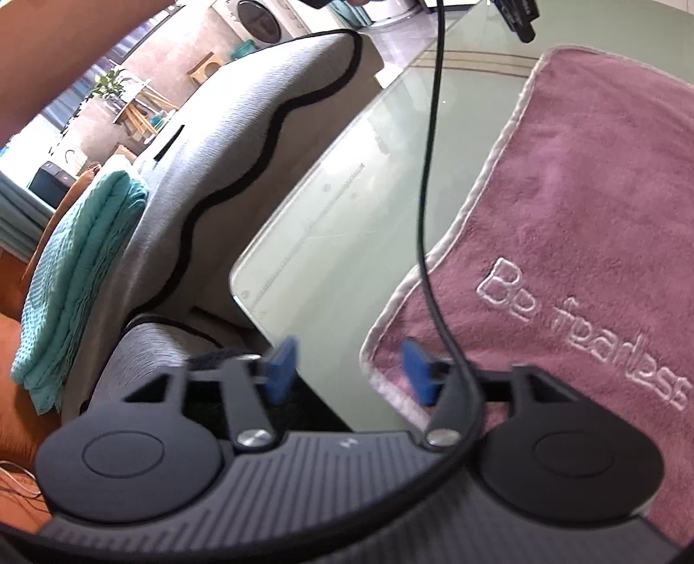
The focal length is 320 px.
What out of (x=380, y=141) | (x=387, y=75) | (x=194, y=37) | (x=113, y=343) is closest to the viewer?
(x=380, y=141)

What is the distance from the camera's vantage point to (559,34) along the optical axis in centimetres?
20.5

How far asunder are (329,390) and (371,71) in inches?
32.34

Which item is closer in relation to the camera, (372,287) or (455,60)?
(372,287)

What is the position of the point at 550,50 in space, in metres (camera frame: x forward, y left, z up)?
(0.190, -0.174, 0.188)

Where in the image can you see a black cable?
[427, 174]

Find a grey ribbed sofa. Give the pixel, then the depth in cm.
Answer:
(243, 130), 56.5 cm

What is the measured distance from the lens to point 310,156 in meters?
0.719

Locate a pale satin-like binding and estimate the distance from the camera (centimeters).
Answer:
(487, 172), 17.3 centimeters

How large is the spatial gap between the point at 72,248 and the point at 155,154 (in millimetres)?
440

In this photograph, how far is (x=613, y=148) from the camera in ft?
0.435

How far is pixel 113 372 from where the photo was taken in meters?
0.405

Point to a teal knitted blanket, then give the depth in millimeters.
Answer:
[83, 269], 559 millimeters

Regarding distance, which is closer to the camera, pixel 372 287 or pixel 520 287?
pixel 520 287

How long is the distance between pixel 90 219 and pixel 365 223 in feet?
2.226

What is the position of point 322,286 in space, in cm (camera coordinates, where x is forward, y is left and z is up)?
(20.9, 1.7, -1.1)

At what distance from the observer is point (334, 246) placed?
0.220 m

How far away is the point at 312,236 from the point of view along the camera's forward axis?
0.236 metres

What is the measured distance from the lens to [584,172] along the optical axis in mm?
139

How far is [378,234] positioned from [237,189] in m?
0.462

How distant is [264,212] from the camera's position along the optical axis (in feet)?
2.142
